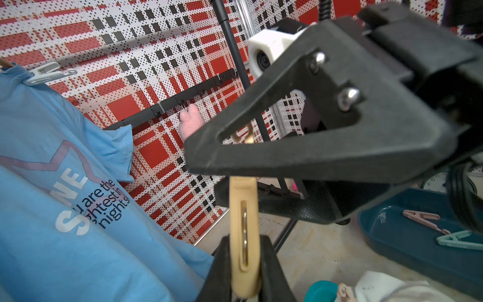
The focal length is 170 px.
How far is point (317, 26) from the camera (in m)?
0.069
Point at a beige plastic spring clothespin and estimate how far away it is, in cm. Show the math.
Position in the image: (244, 191)
Edges: (230, 237), (259, 236)
Apparent span = sqrt((259 - 230)^2 + (237 - 236)^2) = 29 px
True span: about 1.3 cm
Distance = focal length * true span / apparent span = 170 * 1.3 / 29 = 7.6 cm
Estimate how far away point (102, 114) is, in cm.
46.2
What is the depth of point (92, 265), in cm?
19.9
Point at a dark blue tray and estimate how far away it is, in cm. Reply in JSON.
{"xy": [401, 239], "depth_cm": 37.8}
